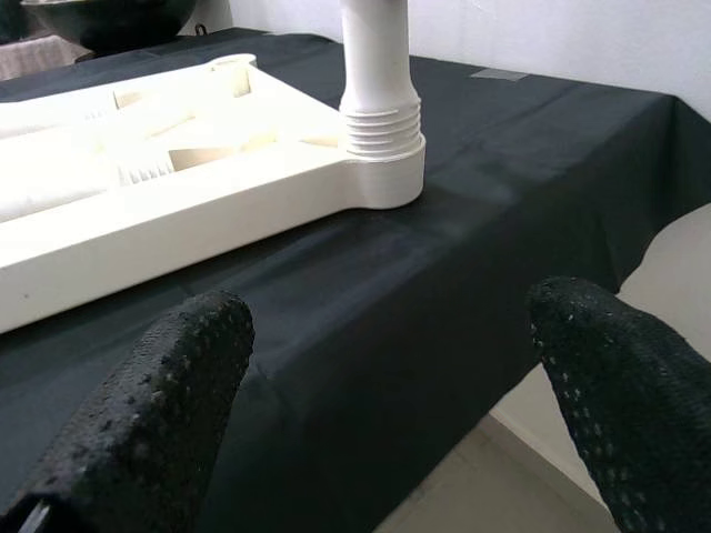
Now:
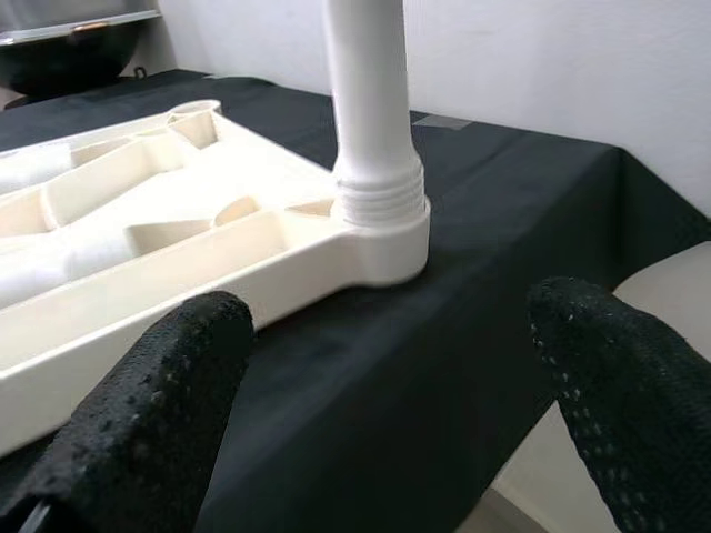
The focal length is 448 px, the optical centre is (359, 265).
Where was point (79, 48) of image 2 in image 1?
[144, 5]
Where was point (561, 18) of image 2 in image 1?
out of view
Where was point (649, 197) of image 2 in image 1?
[698, 143]
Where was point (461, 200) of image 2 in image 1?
[523, 142]
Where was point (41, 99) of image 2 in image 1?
[105, 54]
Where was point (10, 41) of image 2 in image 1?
out of view
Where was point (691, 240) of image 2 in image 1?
out of view
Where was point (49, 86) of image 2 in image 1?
[117, 43]
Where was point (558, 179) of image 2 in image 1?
[613, 124]
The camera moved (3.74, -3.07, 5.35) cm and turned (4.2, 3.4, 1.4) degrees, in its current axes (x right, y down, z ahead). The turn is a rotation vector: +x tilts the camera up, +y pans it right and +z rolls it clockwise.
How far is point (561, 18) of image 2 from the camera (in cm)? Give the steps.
Same point in image 1: out of view, so can't triangulate
Estimated depth ≈ 38.1 cm
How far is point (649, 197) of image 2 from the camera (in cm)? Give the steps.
Same point in image 1: (698, 143)
Lens distortion: small
Corrected for the turn = (698, 143) rotated by (-4.2, -3.4, -1.4) degrees = (650, 174)
Disparity in y = 174 − 197 = -23 px
Pixels from centre = 174 − 265 = -91 px
Depth = (focal length × move down − pixels from centre × move ahead) ÷ disparity = (448 × (-3.07) − (-91) × 5.35) ÷ (-23) = (-1375.36 − (-486.85)) ÷ (-23) = -888.51 ÷ (-23) = 38.6 cm
